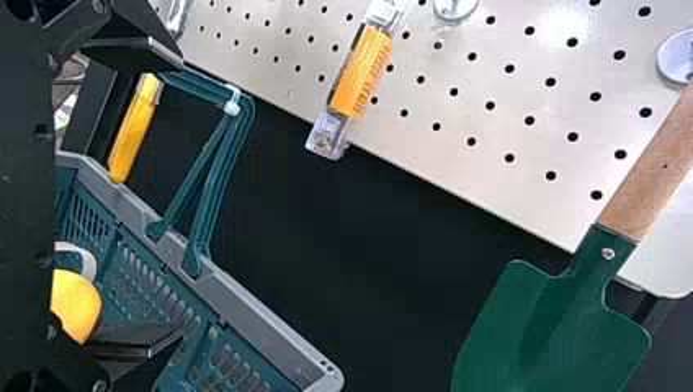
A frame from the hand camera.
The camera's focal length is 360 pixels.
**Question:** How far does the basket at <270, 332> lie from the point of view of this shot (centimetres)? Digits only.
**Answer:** 21.3

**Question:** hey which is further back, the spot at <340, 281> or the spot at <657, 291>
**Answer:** spot at <340, 281>

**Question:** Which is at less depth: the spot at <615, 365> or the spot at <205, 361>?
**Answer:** spot at <615, 365>

